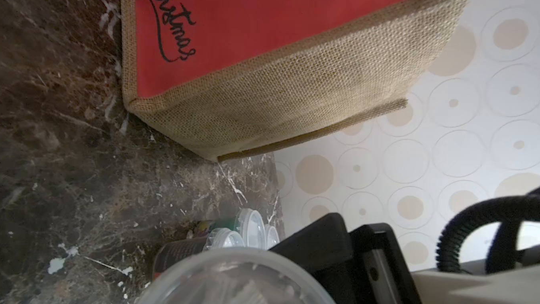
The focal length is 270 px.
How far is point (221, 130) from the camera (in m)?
0.263
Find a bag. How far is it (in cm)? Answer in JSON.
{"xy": [282, 42], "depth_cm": 18.9}
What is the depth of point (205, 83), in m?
0.203
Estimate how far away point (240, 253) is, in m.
0.085
